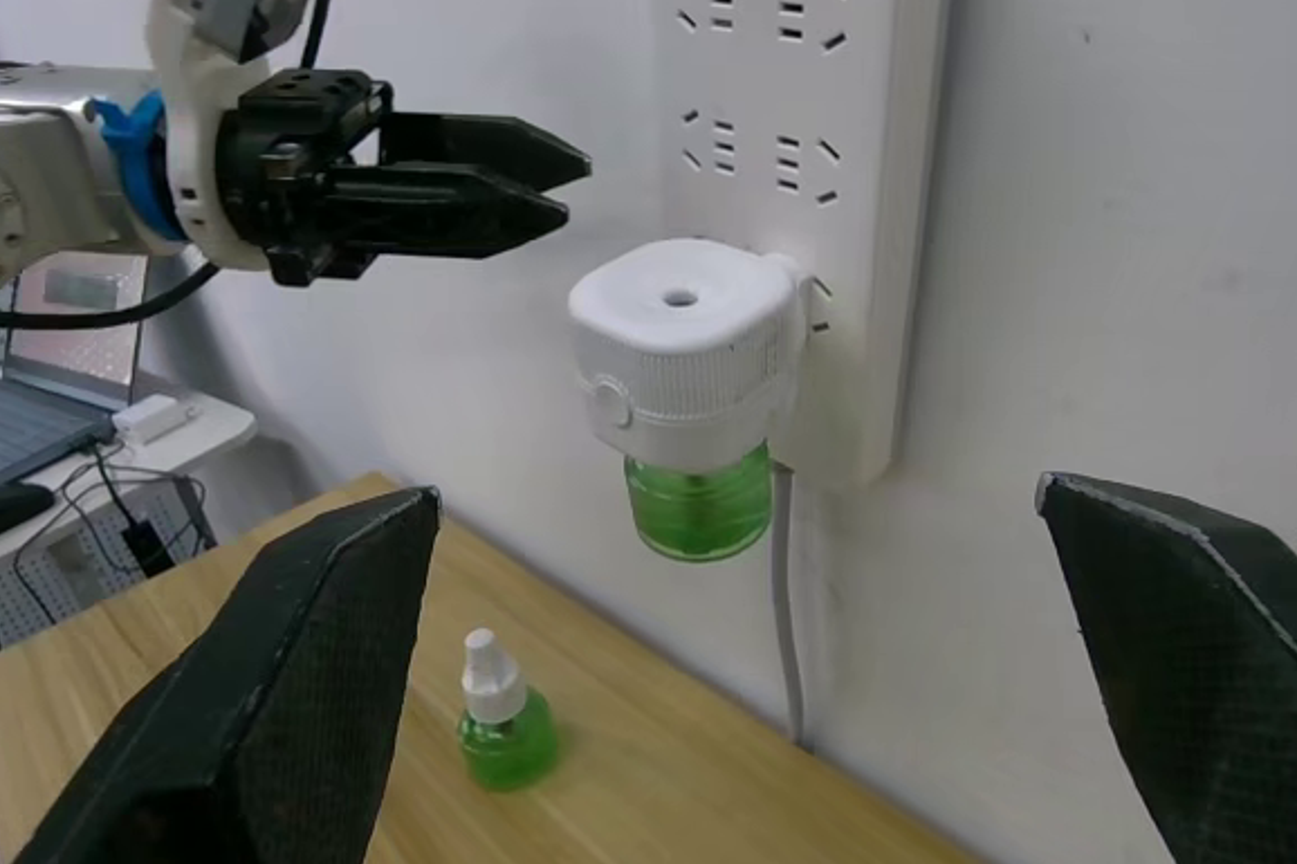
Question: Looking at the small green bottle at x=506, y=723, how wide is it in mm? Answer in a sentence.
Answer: The estimated width of the small green bottle at x=506, y=723 is 36 mm.

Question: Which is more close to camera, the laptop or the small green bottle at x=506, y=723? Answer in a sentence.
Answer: The laptop and the small green bottle at x=506, y=723 differ in depth, and the closer of them is the small green bottle.

